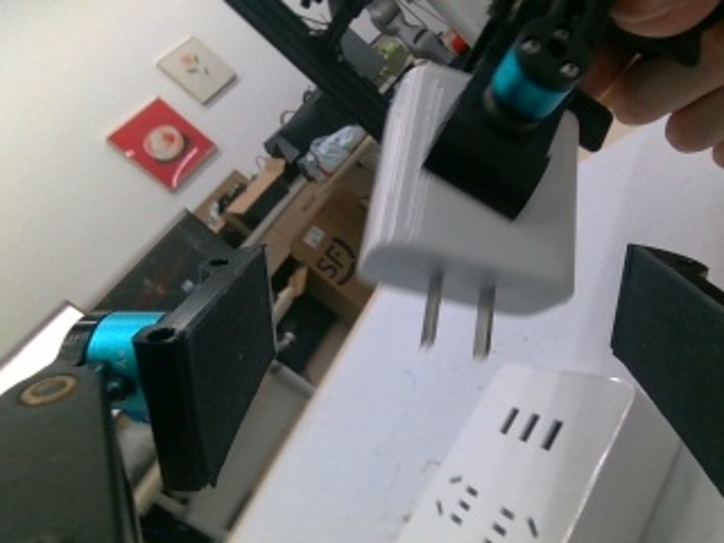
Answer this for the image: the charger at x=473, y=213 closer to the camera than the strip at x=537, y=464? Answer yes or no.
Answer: yes
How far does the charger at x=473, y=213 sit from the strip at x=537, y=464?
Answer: ~12.7 centimetres
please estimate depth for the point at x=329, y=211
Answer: ~290.2 centimetres
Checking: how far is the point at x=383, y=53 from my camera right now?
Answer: ~290.4 centimetres
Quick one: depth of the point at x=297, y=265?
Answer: ~285.1 centimetres
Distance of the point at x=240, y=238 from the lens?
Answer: ~315.5 centimetres
